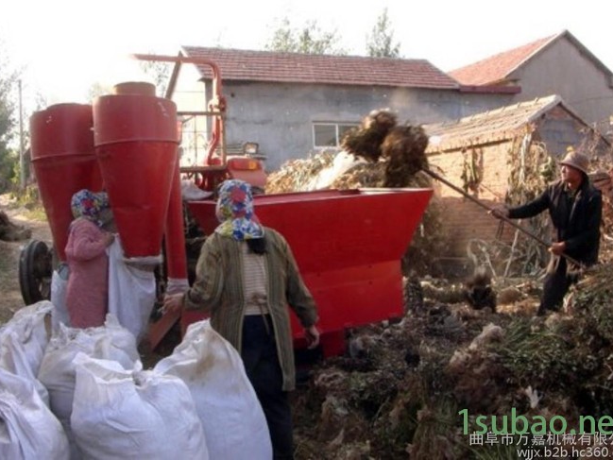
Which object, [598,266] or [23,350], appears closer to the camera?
[23,350]

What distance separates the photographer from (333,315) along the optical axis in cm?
510

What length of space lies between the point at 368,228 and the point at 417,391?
144cm

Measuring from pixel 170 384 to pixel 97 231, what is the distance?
1666mm

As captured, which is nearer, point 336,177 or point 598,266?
point 598,266

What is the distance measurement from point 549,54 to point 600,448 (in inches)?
1007

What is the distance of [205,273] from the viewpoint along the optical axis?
373 cm

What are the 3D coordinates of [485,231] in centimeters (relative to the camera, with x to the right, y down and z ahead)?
(257, 3, 1022)

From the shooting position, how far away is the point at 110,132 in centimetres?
427

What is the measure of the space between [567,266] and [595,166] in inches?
129

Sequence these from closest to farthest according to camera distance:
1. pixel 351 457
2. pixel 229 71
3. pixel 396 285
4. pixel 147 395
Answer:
pixel 147 395
pixel 351 457
pixel 396 285
pixel 229 71

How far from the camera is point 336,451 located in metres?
3.87

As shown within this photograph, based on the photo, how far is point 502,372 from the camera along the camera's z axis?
3.85 metres

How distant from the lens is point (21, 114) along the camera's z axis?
124 feet

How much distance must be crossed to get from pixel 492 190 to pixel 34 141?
6828 millimetres

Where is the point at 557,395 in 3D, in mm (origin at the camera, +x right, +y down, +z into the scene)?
(1282, 844, 3618)

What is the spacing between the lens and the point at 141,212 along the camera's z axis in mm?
4324

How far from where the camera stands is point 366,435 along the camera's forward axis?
4002mm

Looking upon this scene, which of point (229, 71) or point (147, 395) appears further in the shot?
point (229, 71)

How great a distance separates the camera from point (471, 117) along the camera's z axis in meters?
11.8

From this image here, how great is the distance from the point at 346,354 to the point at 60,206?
229 centimetres

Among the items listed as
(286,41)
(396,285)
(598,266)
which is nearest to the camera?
(598,266)

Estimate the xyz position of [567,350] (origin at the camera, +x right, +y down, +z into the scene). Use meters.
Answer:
(1.40, 0.65, 3.80)
